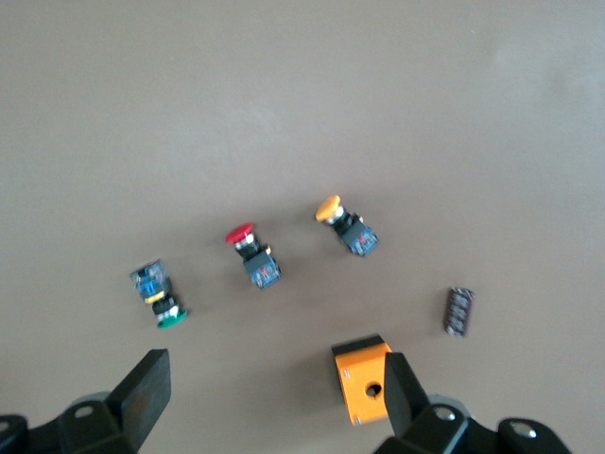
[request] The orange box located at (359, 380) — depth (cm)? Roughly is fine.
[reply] In this image, the depth of the orange box located at (359, 380) is roughly 45 centimeters.
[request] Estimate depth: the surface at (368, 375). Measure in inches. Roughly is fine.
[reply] The range from the camera to the surface at (368, 375) is 18 inches.
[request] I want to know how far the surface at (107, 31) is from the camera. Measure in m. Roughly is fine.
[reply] Measured from the camera, the surface at (107, 31) is 0.41 meters away.
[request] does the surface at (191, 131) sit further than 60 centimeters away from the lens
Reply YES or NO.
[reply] NO
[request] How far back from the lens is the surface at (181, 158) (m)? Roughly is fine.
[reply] The z-distance from the camera to the surface at (181, 158) is 0.45 meters.
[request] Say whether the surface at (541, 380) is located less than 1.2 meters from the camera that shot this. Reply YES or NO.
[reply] YES
